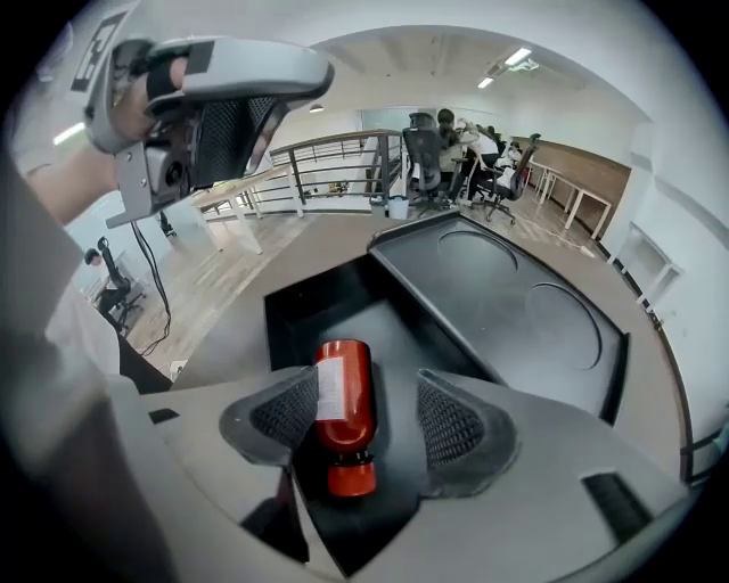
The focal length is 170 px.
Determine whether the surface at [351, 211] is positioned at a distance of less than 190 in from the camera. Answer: Yes.
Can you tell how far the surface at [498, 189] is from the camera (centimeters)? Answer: About 185.0 cm.
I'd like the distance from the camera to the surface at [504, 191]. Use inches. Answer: About 71.8 in.
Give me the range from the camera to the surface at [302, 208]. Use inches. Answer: About 107.6 in.
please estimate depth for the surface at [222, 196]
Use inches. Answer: About 53.1 in.
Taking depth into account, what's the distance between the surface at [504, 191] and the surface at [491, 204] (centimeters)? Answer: About 57.8 cm.
